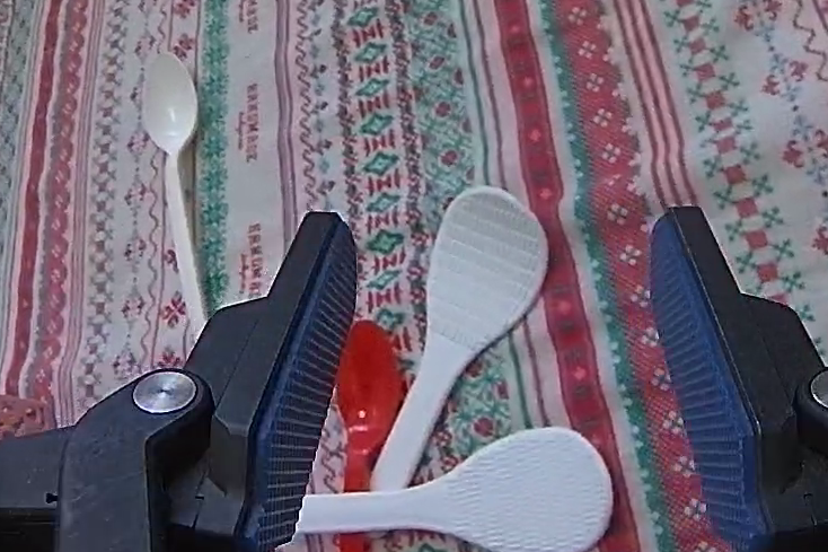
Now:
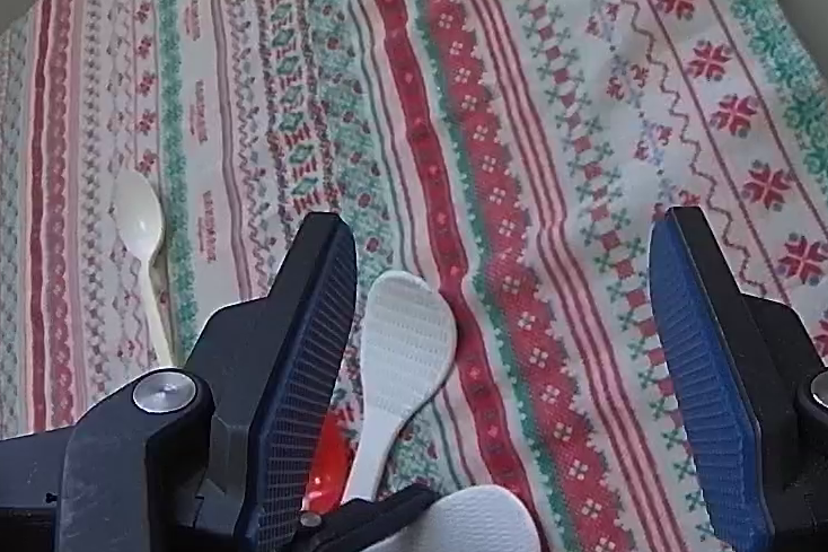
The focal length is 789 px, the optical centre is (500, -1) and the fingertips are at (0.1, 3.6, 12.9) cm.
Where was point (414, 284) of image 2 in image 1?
[503, 201]
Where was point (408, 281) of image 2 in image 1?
[496, 198]
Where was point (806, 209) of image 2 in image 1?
out of view
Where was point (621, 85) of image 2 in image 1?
[750, 15]
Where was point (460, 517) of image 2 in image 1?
[523, 467]
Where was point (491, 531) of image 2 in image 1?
[557, 483]
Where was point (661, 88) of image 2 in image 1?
[794, 24]
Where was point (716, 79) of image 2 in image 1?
out of view
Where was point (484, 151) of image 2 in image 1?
[590, 69]
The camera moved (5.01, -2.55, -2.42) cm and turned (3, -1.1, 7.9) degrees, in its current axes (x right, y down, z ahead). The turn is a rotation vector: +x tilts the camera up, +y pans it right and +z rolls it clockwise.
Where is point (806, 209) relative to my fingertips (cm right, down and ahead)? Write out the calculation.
Match in image 1: out of view, so can't triangulate
Depth ≈ 24.0 cm
Right of the camera ≈ 10.1 cm
Down from the camera ≈ 6.9 cm
Offset = (right, down, depth) - fingertips = (10.1, 6.9, 24.0) - (0.1, 3.6, 12.9) = (10.0, 3.3, 11.1) cm
Between the fingers? no
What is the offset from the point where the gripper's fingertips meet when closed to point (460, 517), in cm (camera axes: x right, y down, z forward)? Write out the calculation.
Match in image 1: (523, 467)
Lens distortion: too large to triangulate
Depth ≈ 22.6 cm
Right of the camera ≈ -1.3 cm
Down from the camera ≈ 17.6 cm
Offset = (right, down, depth) - fingertips = (-1.3, 17.6, 22.6) - (0.1, 3.6, 12.9) = (-1.4, 14.0, 9.7) cm
Between the fingers? no
